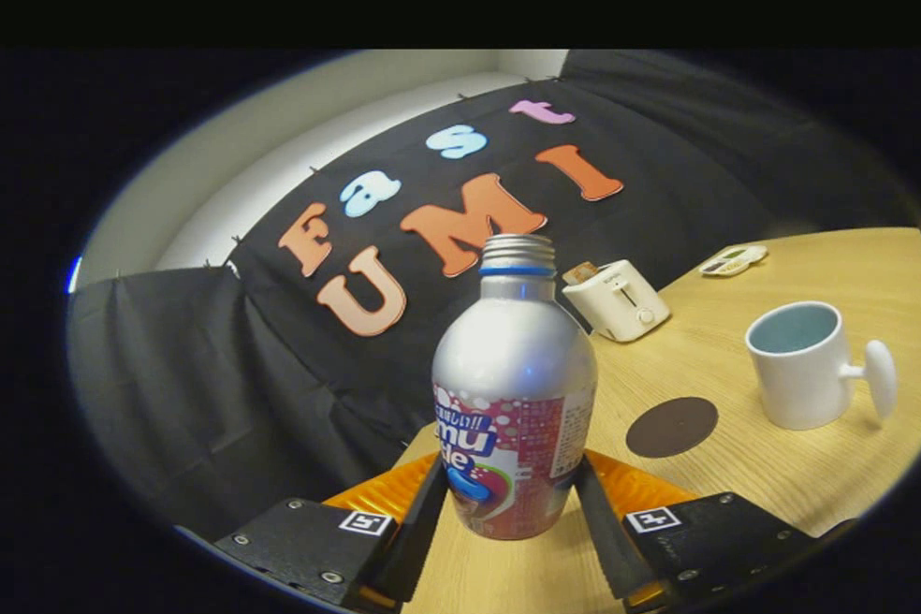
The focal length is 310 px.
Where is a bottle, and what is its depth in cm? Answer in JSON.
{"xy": [514, 392], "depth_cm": 9.4}
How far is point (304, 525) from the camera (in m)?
0.06
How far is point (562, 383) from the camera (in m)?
0.10
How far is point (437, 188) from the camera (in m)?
0.72
